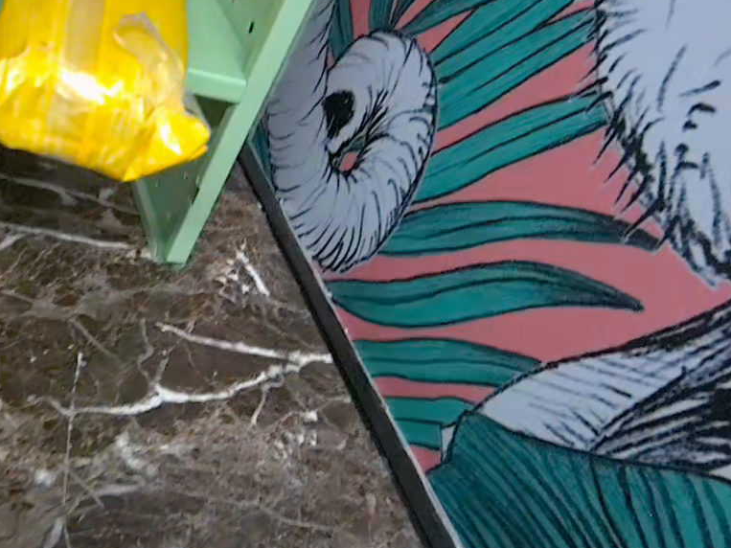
<question>What is the depth value of the surface at x=324, y=402?
[A] 38.3 cm
[B] 20.1 cm
[C] 10.5 cm
[D] 73.1 cm</question>
<answer>A</answer>
<question>Does the surface at x=62, y=123 appear closer to the camera than the surface at x=369, y=14 in this picture?
[A] Yes
[B] No</question>
<answer>A</answer>
<question>Is the camera more than 57 cm away from the surface at x=88, y=199?
[A] Yes
[B] No</question>
<answer>B</answer>
<question>Say which is nearer to the lens: the surface at x=310, y=255 or the surface at x=411, y=212.
[A] the surface at x=310, y=255
[B] the surface at x=411, y=212</question>
<answer>B</answer>
<question>How much is the distance from the surface at x=310, y=255 to the surface at x=411, y=212?
[A] 6.6 cm
[B] 3.8 cm
[C] 20.0 cm
[D] 11.5 cm</question>
<answer>D</answer>
